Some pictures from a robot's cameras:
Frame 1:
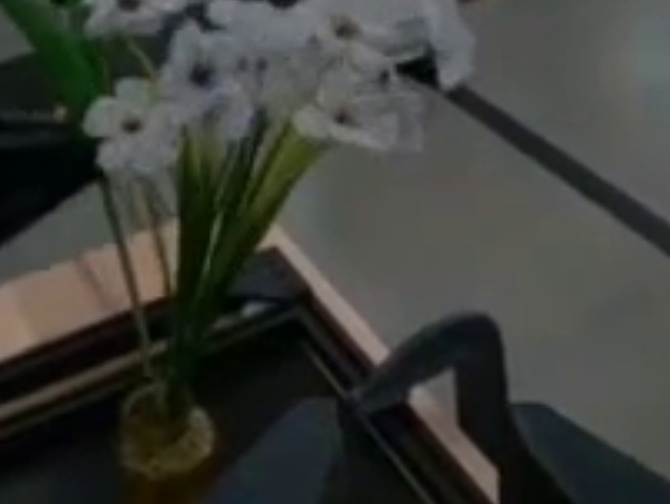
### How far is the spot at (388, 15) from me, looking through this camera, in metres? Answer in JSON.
{"result_m": 2.81}

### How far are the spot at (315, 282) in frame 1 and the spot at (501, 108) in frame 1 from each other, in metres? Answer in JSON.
{"result_m": 2.04}

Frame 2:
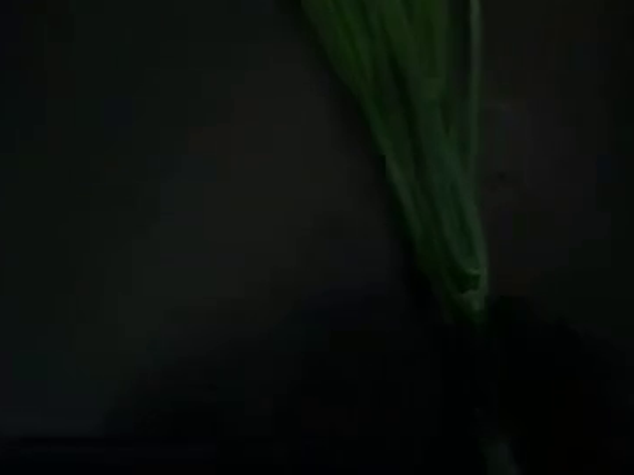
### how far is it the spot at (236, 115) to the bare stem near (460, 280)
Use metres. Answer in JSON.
{"result_m": 0.05}

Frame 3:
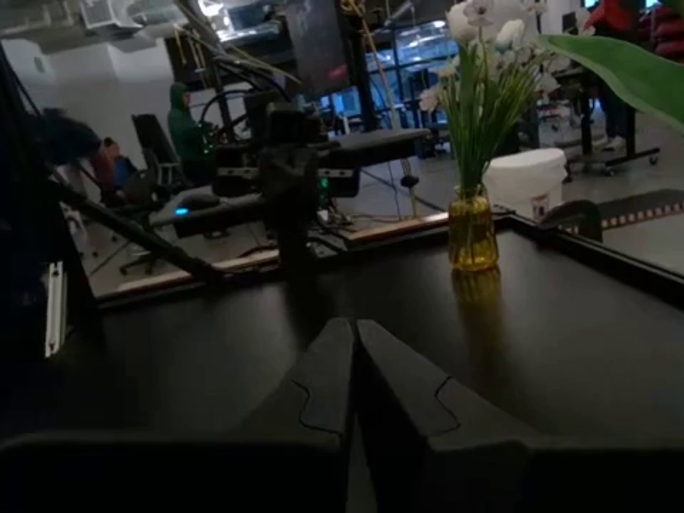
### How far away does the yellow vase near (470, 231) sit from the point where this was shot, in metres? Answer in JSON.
{"result_m": 0.64}

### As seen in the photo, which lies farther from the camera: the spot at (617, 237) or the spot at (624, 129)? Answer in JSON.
{"result": "spot at (624, 129)"}

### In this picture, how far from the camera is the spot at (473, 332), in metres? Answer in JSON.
{"result_m": 0.49}

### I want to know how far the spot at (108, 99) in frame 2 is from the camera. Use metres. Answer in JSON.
{"result_m": 0.12}

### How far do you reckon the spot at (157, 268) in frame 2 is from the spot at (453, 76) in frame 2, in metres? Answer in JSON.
{"result_m": 0.06}

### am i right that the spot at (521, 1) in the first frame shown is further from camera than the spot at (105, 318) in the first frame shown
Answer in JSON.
{"result": true}

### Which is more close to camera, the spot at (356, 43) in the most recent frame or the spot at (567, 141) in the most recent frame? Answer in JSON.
{"result": "spot at (356, 43) in the most recent frame"}

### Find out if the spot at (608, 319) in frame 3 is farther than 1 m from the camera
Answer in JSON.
{"result": false}

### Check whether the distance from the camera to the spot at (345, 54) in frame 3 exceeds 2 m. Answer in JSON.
{"result": false}

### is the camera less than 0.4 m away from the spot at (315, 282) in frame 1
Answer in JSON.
{"result": false}

